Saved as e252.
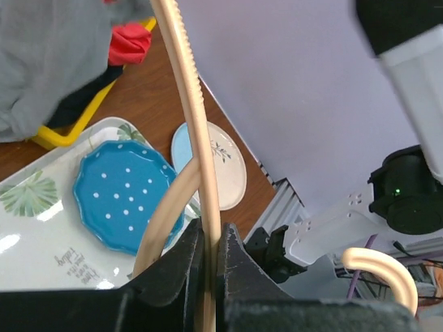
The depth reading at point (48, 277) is 414 millimeters.
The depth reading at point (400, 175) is 371 millimeters.
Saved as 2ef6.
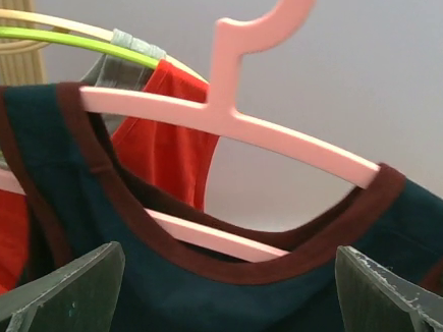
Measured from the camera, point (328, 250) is 247 millimeters away.
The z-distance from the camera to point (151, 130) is 369 millimeters.
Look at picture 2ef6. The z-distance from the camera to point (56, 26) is 338 millimeters.
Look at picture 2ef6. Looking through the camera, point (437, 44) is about 619 millimeters away.
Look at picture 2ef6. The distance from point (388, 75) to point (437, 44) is 87 millimeters.
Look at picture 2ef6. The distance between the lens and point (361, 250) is 244 millimeters.
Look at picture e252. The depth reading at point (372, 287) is 777 millimeters.
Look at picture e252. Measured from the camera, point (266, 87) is 783 millimeters away.
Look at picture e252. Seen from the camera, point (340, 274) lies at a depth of 869 millimeters.
